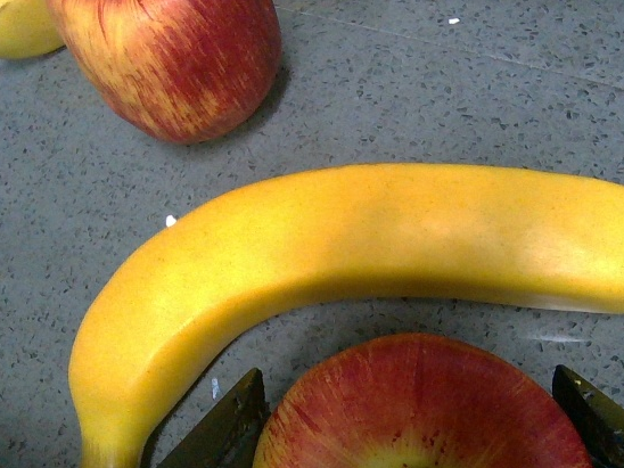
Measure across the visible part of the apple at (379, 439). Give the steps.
True span ≈ 5.4 cm
Endpoints: (260, 439), (580, 439)
Span in pixels = 580 - 260 = 320 px
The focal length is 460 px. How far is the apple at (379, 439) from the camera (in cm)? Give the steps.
Distance from the camera = focal length × true span / span in pixels = 460 × 5.4 / 320 = 7.8 cm
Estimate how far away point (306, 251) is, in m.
0.122
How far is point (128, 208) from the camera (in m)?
0.182
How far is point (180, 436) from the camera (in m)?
0.147
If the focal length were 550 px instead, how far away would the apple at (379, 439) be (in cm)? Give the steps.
Distance from the camera = focal length × true span / span in pixels = 550 × 5.4 / 320 = 9.3 cm
